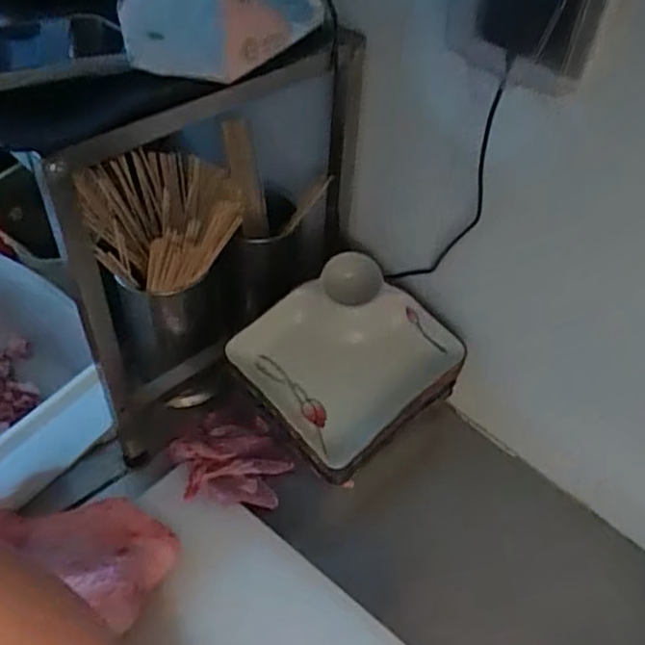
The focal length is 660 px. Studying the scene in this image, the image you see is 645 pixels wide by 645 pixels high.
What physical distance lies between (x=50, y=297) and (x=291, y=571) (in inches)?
14.06

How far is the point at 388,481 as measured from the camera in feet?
2.331

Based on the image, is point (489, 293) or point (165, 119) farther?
point (489, 293)

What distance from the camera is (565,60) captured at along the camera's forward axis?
41.1 cm

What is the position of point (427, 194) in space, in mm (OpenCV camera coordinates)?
(116, -140, 725)

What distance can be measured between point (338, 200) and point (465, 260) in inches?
5.87

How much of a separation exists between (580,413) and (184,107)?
470 millimetres

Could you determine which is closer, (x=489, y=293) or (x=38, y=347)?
(x=489, y=293)

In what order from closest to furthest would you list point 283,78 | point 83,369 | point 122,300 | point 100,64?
1. point 100,64
2. point 283,78
3. point 83,369
4. point 122,300

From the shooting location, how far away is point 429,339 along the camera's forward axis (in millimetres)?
653

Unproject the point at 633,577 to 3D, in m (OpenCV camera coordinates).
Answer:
(0.298, 0.243, 0.630)

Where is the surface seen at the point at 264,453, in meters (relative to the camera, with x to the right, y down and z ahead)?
(-0.059, 0.132, 0.663)

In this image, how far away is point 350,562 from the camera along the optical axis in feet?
2.296

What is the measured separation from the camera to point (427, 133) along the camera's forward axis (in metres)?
0.695

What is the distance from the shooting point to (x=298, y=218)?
689 millimetres

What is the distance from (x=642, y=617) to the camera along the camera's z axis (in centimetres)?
62.3

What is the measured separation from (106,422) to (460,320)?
0.375 m

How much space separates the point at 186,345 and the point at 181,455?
0.412ft

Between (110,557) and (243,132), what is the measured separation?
1.297ft

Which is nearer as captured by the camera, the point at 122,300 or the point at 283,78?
the point at 283,78

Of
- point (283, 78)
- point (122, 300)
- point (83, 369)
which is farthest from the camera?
point (122, 300)

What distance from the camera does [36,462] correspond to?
0.609 meters

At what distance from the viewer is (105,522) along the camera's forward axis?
23.39 inches
